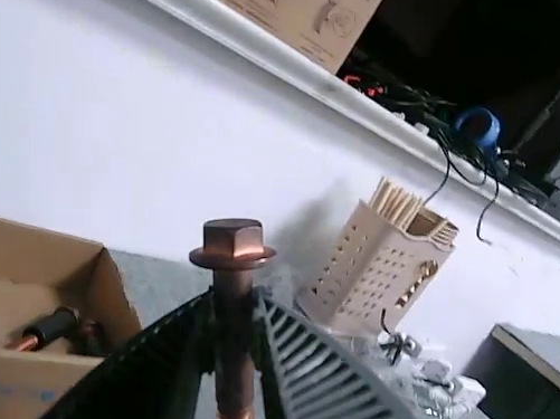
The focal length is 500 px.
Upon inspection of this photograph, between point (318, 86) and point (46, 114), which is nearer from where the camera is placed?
point (46, 114)

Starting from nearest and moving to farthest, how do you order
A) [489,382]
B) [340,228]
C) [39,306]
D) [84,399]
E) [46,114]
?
[84,399] → [39,306] → [46,114] → [340,228] → [489,382]

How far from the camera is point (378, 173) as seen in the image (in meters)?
0.694

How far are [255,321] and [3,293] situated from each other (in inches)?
12.52

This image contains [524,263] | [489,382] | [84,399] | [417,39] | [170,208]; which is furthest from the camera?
[489,382]

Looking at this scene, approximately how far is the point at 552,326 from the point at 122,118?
1.282 m

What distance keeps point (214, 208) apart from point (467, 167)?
0.401 meters

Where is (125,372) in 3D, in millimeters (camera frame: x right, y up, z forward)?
(-30, -32, 96)

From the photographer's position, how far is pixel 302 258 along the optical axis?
0.696 m

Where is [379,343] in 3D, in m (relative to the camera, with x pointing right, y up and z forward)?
(0.114, -0.154, 0.579)

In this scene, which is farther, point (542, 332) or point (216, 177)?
point (542, 332)

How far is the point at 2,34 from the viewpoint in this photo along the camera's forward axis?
0.373 meters

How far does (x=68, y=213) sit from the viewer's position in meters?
0.473

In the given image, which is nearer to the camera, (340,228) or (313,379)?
(313,379)

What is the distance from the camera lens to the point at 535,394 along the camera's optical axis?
46.34 inches

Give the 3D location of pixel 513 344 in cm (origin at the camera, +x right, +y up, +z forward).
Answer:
(53.6, -31.2, 118.4)

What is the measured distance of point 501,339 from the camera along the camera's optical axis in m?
1.202

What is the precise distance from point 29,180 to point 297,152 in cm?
29.3

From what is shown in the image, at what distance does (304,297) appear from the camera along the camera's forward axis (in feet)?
2.112

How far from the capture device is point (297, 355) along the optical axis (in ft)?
0.321

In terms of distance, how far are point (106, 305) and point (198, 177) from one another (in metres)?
0.200

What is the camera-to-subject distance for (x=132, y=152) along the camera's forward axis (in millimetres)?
479

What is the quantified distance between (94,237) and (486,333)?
0.934 meters
